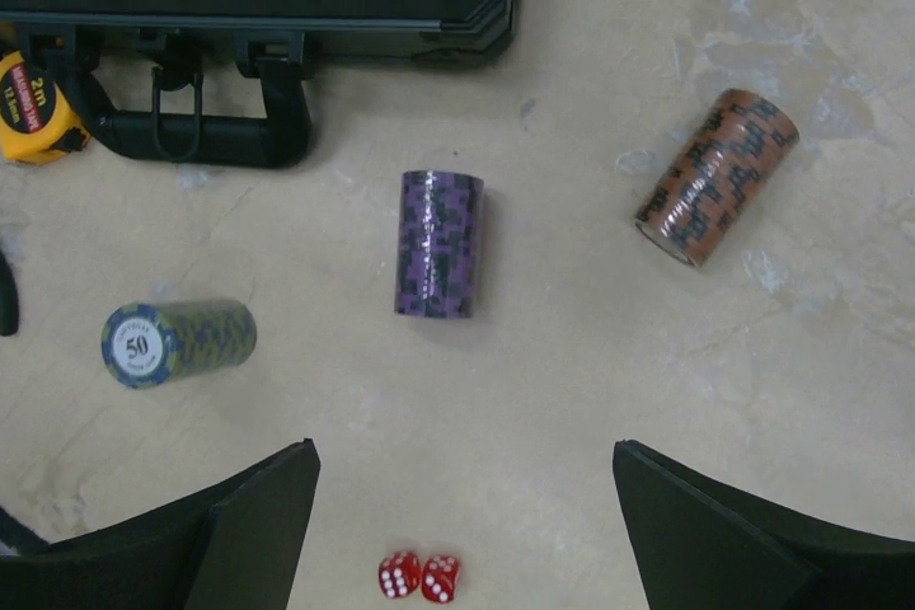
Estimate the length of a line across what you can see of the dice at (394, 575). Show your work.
True span ~ 2.2 cm
Edges: (379, 575), (421, 575)
Span in pixels = 421 - 379 = 42 px
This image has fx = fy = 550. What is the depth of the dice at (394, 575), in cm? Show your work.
Distance = focal length * true span / span in pixels = 550 * 2.2 / 42 = 28.8 cm
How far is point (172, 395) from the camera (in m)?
0.32
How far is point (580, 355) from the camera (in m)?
0.28
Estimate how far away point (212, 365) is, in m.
0.28
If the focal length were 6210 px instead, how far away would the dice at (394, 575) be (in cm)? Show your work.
Distance = focal length * true span / span in pixels = 6210 * 2.2 / 42 = 325.3 cm
